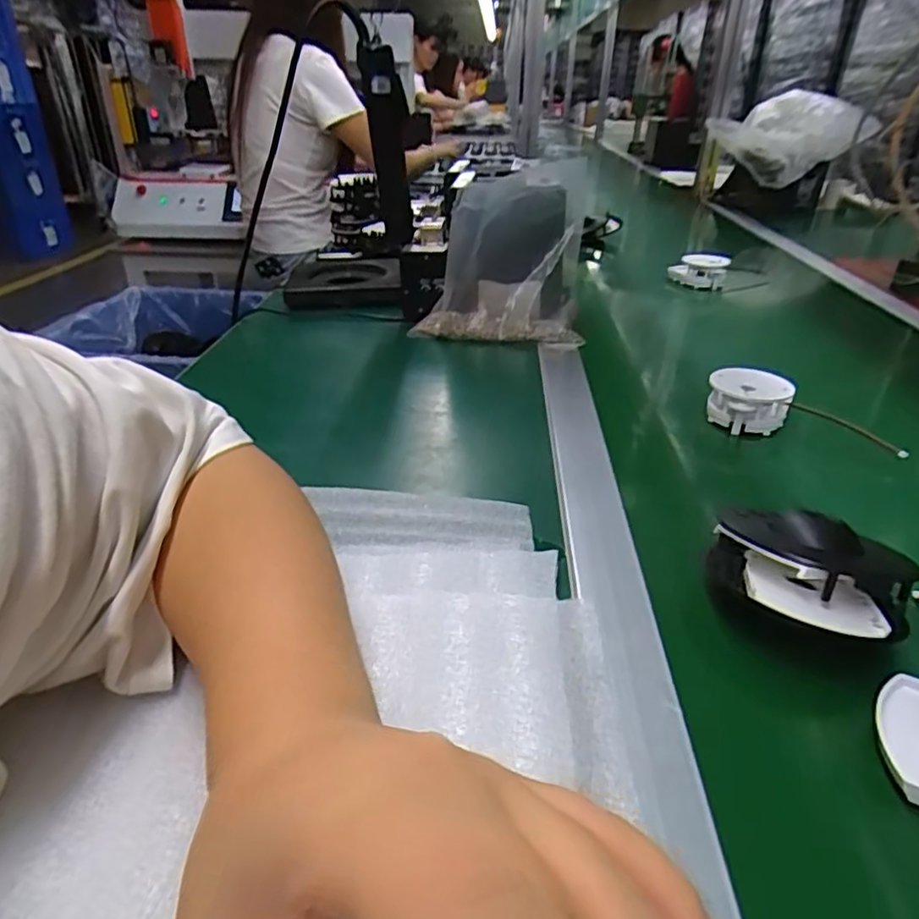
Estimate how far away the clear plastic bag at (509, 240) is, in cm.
67.2
